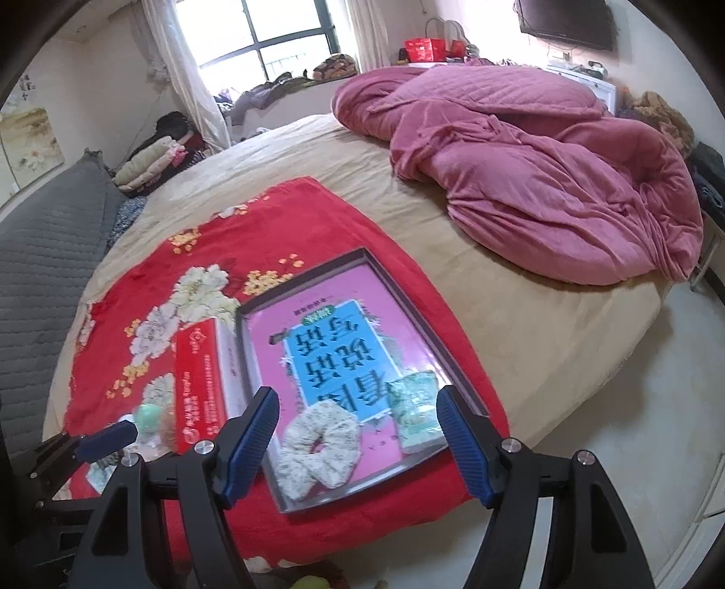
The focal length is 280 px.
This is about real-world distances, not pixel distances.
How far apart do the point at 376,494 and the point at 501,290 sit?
1.017 ft

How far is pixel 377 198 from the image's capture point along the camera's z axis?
588mm

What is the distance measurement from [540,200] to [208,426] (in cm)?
52.0

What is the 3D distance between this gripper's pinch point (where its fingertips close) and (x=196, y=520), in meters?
0.094

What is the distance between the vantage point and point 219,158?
127.4 cm

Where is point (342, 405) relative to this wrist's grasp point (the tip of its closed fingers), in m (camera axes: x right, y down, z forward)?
(-0.020, 0.064, 0.175)

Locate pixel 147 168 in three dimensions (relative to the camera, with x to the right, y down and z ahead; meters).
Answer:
(-1.440, -1.010, 1.275)

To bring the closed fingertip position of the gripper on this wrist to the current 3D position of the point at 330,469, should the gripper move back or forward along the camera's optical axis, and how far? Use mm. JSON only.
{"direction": "forward", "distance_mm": 110}

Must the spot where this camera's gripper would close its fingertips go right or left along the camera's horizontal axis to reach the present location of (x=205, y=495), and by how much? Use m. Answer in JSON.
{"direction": "left", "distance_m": 0.041}

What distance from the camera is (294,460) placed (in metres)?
0.237

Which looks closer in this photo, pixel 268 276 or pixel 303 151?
pixel 268 276

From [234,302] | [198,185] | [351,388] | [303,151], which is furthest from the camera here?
[198,185]

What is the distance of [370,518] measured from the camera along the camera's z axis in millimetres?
229

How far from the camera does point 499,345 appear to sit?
12.32 inches

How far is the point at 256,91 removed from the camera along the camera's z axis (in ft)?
6.422

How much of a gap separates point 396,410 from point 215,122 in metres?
2.616

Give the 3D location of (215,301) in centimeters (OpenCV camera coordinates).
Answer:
(-27.0, -2.8, 46.9)

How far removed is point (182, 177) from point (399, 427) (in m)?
1.778

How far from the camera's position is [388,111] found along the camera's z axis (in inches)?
27.05

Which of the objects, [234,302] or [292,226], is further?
[292,226]

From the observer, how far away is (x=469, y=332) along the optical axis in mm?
332

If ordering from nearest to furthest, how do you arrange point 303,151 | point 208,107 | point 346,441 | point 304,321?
point 346,441 < point 304,321 < point 303,151 < point 208,107

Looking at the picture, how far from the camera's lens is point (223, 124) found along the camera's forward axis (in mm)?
1764

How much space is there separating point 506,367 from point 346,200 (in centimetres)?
50.1

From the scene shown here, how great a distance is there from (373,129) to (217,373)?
886 millimetres

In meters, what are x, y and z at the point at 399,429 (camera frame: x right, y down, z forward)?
(0.038, 0.108, 0.248)

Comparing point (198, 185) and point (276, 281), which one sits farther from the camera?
point (198, 185)
